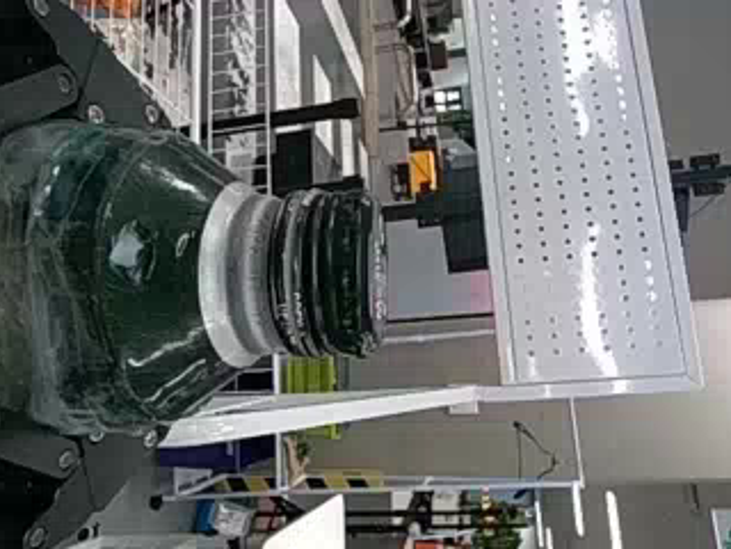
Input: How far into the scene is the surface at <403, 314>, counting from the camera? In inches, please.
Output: about 88.0 in
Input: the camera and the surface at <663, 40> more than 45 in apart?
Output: yes
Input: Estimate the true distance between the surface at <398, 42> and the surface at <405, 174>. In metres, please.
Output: about 1.995 m
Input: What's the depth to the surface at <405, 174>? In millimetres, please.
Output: about 8112 mm
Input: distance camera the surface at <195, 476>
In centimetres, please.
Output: about 184.0 cm
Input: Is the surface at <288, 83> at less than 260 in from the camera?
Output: yes
